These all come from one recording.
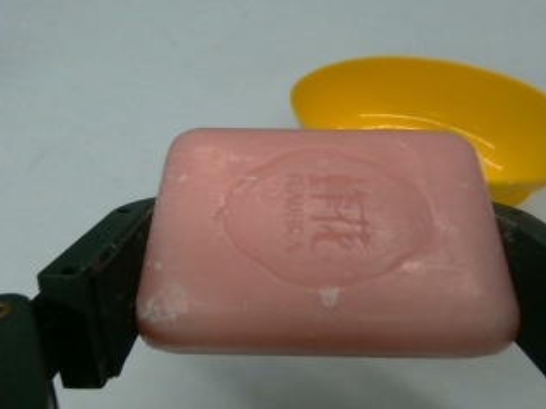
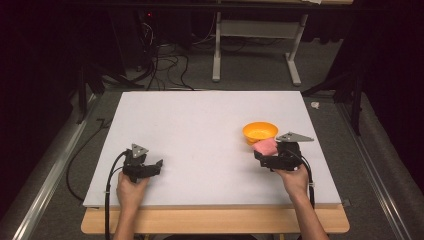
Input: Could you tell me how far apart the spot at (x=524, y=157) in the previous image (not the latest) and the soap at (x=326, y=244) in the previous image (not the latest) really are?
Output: ~14.8 cm
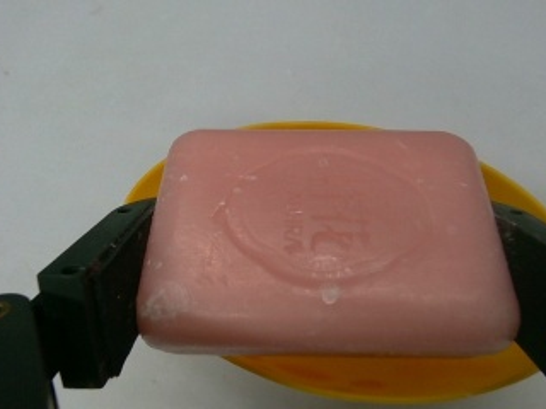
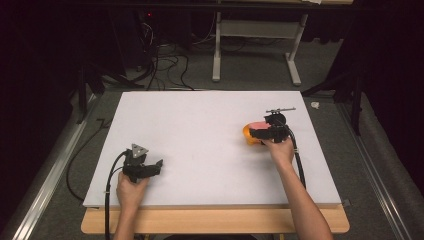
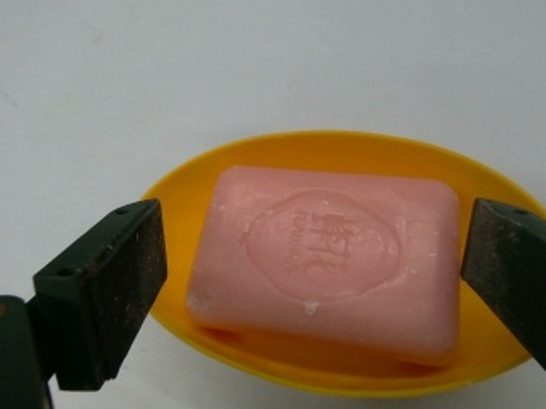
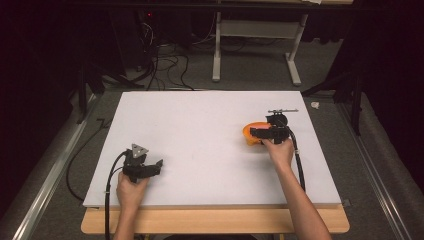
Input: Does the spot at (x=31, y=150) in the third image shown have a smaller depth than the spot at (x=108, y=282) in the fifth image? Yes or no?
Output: No
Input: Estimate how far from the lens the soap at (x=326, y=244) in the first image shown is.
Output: ~7.2 cm
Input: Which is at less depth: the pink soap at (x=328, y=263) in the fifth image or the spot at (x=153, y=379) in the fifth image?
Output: The pink soap at (x=328, y=263) in the fifth image
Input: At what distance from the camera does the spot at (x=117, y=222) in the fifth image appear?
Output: ~8.2 cm
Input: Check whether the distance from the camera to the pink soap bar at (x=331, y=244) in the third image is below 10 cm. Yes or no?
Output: Yes
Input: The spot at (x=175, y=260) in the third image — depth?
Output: ~7.3 cm
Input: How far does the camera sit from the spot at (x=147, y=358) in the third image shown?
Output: ~15.3 cm
